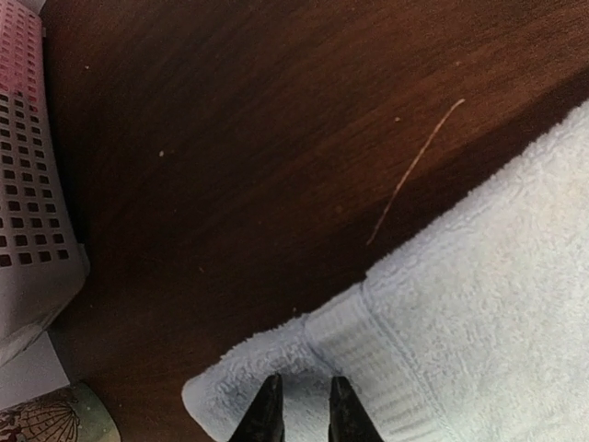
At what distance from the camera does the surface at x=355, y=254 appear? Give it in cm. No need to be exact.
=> About 10 cm from the camera.
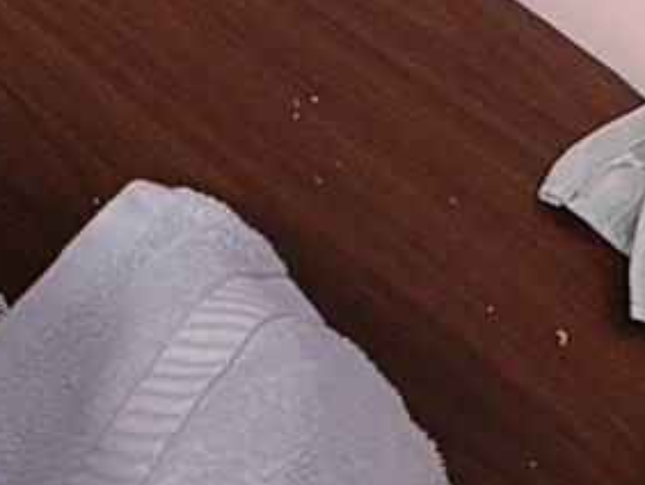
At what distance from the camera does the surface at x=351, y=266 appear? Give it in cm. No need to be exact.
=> About 28 cm from the camera.
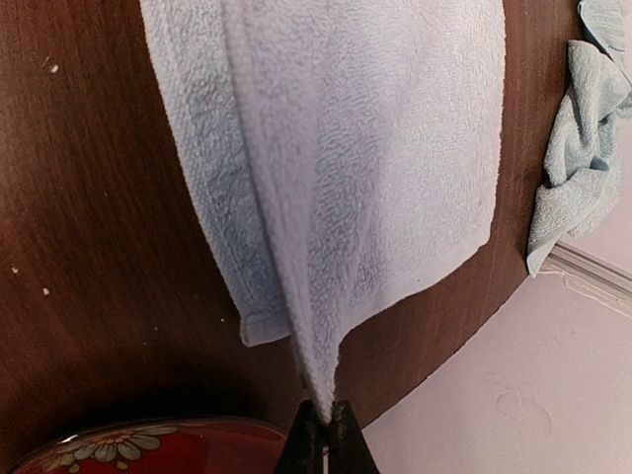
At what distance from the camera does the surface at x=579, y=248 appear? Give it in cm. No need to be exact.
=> About 43 cm from the camera.
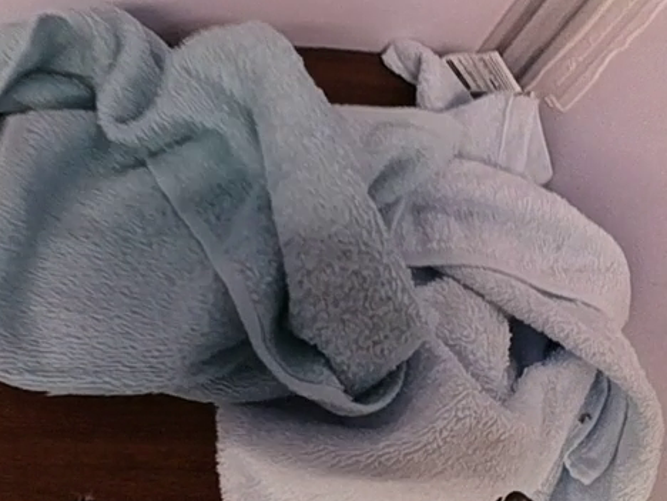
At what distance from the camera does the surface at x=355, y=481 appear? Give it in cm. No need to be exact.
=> About 15 cm from the camera.
